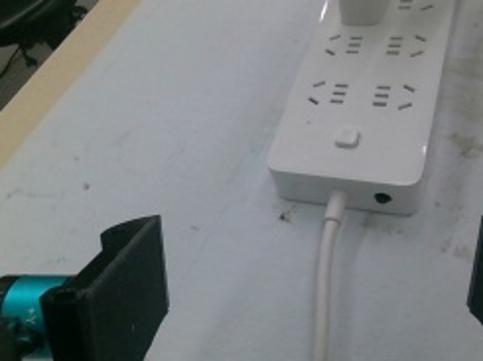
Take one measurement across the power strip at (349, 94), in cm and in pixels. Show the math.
True span ≈ 8.5 cm
Edge pixels: (295, 84), (432, 111)
Span in the image = √((432 − 295)² + (111 − 84)²) = 140 px
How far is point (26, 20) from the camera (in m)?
1.002
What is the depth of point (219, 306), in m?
0.240
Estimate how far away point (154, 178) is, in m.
0.298
